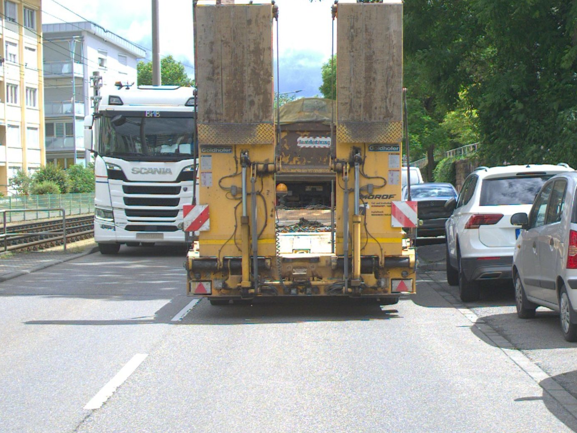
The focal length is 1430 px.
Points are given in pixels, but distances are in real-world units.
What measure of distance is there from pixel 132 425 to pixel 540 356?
14.9 ft

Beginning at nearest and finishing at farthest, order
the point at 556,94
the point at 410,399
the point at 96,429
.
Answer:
the point at 96,429 → the point at 410,399 → the point at 556,94

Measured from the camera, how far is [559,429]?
29.3ft

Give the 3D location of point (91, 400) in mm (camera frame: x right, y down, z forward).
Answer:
(-1387, 1281, 10124)

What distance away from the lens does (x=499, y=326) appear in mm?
15158

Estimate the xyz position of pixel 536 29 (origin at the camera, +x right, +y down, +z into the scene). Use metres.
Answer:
(4.57, -3.43, 26.31)

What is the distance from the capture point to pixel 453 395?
10306 millimetres

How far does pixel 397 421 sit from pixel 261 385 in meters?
1.82

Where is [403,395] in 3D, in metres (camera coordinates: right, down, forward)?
(0.83, 1.29, 10.39)

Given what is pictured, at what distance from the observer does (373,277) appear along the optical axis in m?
15.4

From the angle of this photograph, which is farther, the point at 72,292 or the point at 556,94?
the point at 556,94

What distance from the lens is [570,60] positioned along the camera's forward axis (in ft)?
85.2

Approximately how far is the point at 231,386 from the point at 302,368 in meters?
1.09

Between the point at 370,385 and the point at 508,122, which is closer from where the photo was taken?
the point at 370,385

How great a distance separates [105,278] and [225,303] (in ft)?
21.1

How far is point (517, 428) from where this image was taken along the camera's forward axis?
29.5 ft

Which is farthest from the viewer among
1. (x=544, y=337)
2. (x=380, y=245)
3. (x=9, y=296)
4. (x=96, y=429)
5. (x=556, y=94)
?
(x=556, y=94)

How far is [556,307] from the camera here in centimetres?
1418

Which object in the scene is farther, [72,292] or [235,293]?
[72,292]

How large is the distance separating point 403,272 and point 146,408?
6.25 metres

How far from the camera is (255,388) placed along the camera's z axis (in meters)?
10.7

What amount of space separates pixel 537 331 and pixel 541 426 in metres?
5.51

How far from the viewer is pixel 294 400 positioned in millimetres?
10036
